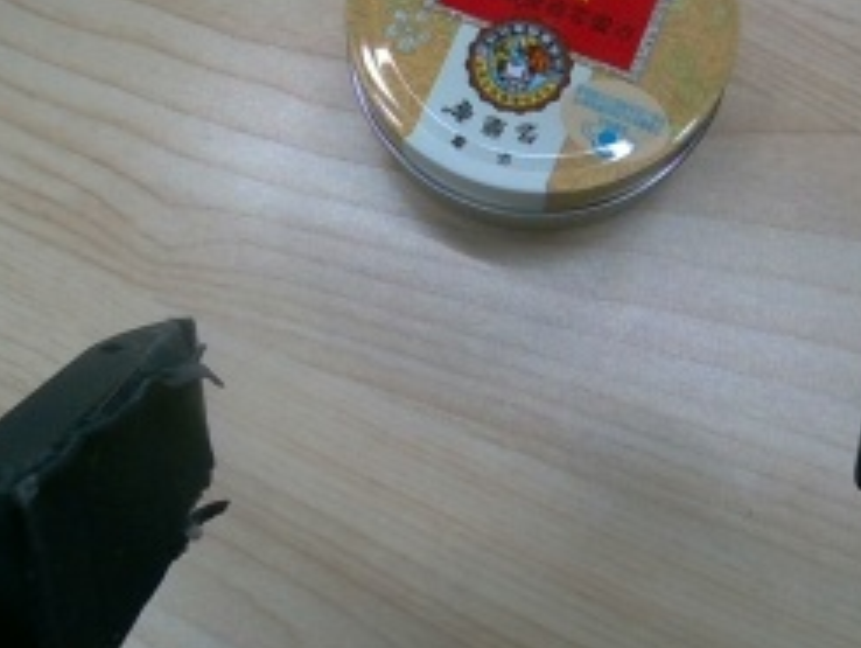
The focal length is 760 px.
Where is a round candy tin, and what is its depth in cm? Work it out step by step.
Location: (540, 47)
Edge pixels: (355, 57), (733, 57)
Size in pixels = 733 - 355 = 378 px
Physical size ~ 6.5 cm
Distance from the camera = focal length * physical size / size in pixels = 760 * 6.5 / 378 = 13.1 cm
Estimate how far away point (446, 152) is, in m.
0.128
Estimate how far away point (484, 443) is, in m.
0.140
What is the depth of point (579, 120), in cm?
12.9
